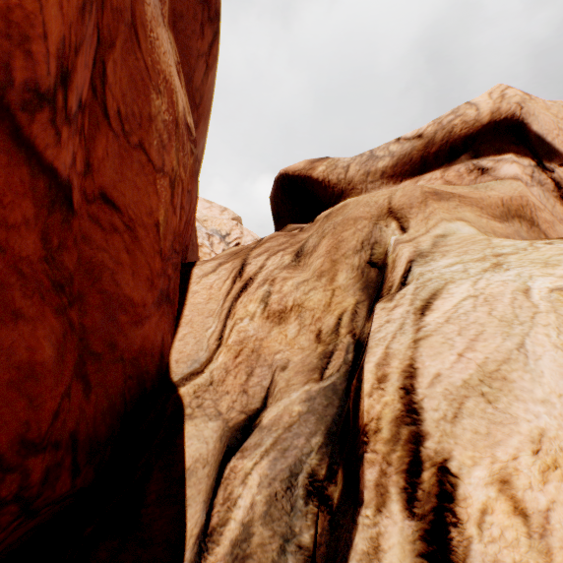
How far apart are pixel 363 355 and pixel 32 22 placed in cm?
341

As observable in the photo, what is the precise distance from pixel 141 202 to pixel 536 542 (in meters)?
4.66

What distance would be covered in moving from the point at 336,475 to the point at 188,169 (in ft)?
17.3

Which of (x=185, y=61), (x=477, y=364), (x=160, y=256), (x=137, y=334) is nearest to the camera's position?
(x=477, y=364)

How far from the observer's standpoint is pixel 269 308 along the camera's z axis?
5374 mm

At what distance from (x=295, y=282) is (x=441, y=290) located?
255cm

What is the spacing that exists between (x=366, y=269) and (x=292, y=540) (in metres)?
3.67

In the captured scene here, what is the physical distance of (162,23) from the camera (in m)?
4.71

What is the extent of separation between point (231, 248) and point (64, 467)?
5.45 metres

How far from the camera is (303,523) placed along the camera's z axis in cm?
341

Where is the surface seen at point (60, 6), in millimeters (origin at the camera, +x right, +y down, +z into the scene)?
(-1242, -1548, 1746)

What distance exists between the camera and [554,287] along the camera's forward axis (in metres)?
3.08

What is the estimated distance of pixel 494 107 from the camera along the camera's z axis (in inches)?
274

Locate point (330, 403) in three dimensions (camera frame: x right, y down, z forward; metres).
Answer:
(0.63, 1.57, 4.11)

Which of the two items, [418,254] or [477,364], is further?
[418,254]

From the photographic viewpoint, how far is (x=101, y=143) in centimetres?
317

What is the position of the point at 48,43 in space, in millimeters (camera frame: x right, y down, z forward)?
(-1266, -1294, 1694)

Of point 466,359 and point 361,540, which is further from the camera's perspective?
point 466,359

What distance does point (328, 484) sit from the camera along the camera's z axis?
11.0 ft

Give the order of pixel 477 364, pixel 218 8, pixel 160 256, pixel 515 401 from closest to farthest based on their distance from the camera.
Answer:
pixel 515 401 → pixel 477 364 → pixel 160 256 → pixel 218 8

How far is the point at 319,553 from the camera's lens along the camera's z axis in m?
3.00

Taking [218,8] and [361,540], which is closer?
[361,540]

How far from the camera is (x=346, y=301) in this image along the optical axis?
5046mm
